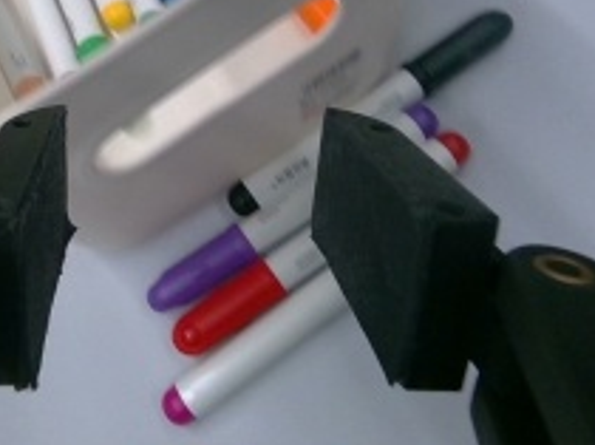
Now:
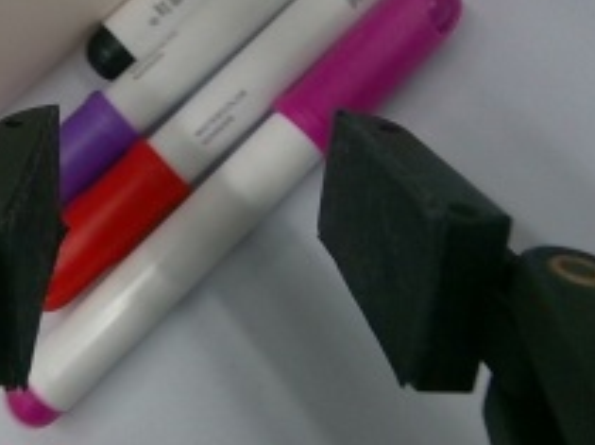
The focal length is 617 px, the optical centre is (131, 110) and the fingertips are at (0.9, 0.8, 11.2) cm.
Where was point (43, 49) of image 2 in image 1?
[205, 194]
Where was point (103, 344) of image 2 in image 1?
[223, 380]
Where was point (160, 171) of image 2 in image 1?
[270, 279]
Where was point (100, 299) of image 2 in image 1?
[225, 353]
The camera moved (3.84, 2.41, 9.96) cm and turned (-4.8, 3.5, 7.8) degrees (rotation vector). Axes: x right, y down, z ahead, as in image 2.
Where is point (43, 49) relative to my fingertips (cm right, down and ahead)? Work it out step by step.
In image 1: (205, 194)
Lens distortion: small
Corrected for the turn = (205, 194) rotated by (4.8, -3.5, -7.8) degrees = (174, 134)
Shift in x = 174 - 43 = 131 px
Pixels from centre = 174 - 131 = 43 px
Depth = (focal length * move right - pixels from centre * move ahead) / shift = (617 * 3.84 - 43 * 9.96) / 131 = (2369.28 - 428.28) / 131 = 1941 / 131 = 14.8 cm
Right of the camera = (x - centre x) * depth / focal length = (43 - 131) * 14.8 / 617 = -2.1 cm
Down from the camera = (y - centre y) * depth / focal length = (49 - 110) * 14.8 / 617 = -1.5 cm
Offset = (right, down, depth) - fingertips = (-2.1, -1.5, 14.8) - (0.9, 0.8, 11.2) = (-3.0, -2.3, 3.6) cm
Between the fingers? no
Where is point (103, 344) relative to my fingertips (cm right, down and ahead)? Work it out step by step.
In image 1: (223, 380)
Lens distortion: small
Corrected for the turn = (223, 380) rotated by (4.8, -3.5, -7.8) degrees = (213, 307)
Shift in x = 213 - 103 = 110 px
Pixels from centre = 213 - 131 = 82 px
Depth = (focal length * move right - pixels from centre * move ahead) / shift = (617 * 3.84 - 82 * 9.96) / 110 = (2369.28 - 816.72) / 110 = 1552.56 / 110 = 14.1 cm
Right of the camera = (x - centre x) * depth / focal length = (103 - 131) * 14.1 / 617 = -0.6 cm
Down from the camera = (y - centre y) * depth / focal length = (344 - 110) * 14.1 / 617 = 5.3 cm
Offset = (right, down, depth) - fingertips = (-0.6, 5.3, 14.1) - (0.9, 0.8, 11.2) = (-1.5, 4.5, 2.9) cm
Between the fingers? no
